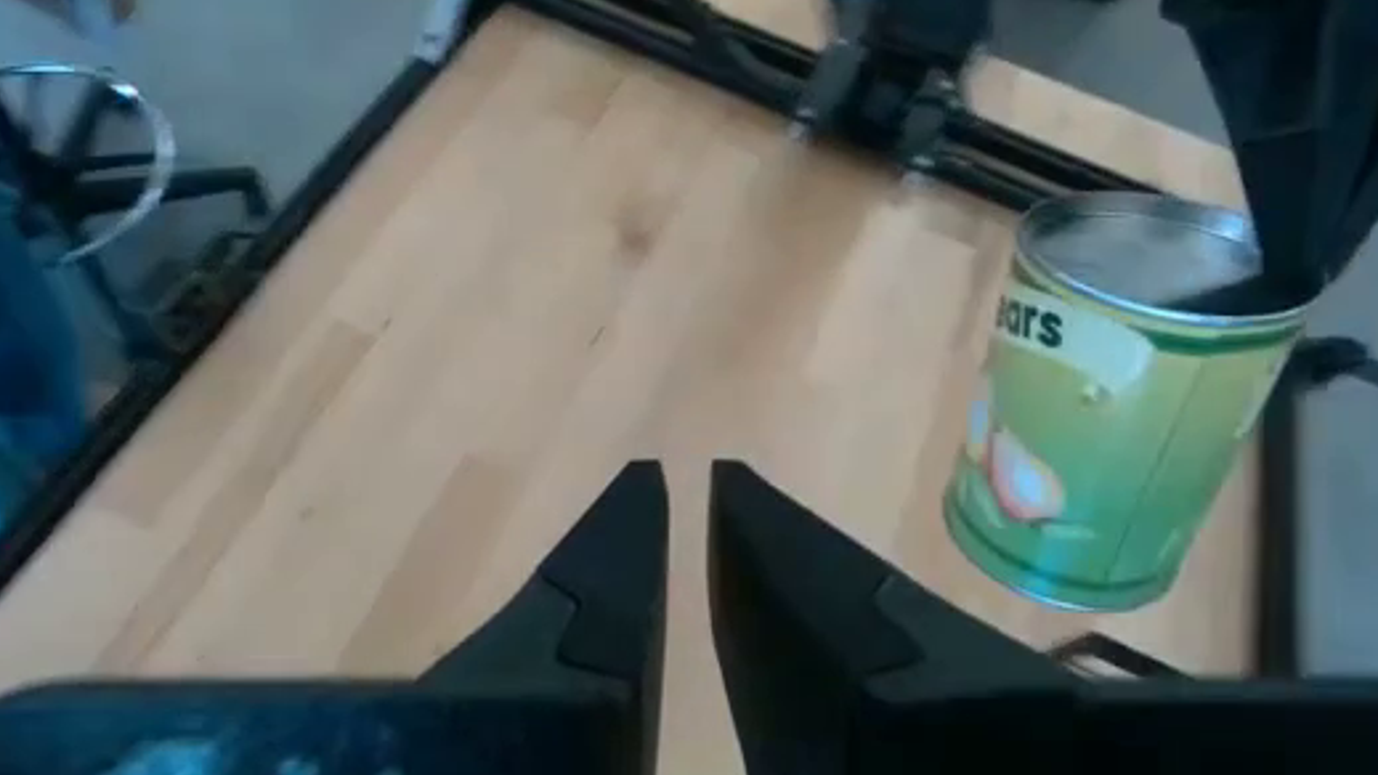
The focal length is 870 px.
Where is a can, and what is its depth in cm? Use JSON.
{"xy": [1127, 370], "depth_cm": 20.4}
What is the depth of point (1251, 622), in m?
0.574
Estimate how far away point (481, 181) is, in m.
0.688
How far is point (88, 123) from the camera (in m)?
1.528
